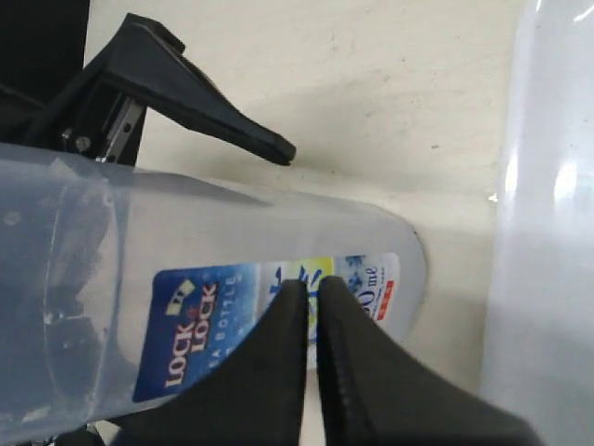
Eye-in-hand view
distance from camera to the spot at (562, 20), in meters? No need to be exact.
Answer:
0.15 m
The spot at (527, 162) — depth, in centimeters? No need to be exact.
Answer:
16 cm
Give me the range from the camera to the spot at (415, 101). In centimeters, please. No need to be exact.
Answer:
20 cm
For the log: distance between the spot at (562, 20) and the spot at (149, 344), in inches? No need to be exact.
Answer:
6 in
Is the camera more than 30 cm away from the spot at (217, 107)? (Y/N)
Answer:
N
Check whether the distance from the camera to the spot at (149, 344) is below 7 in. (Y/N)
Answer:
Y
